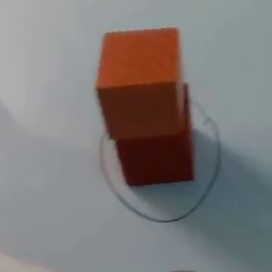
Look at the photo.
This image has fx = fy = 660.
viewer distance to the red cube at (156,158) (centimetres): 44.7
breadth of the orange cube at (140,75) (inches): 2.0
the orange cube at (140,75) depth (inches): 15.7
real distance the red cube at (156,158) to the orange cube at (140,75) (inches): 2.8
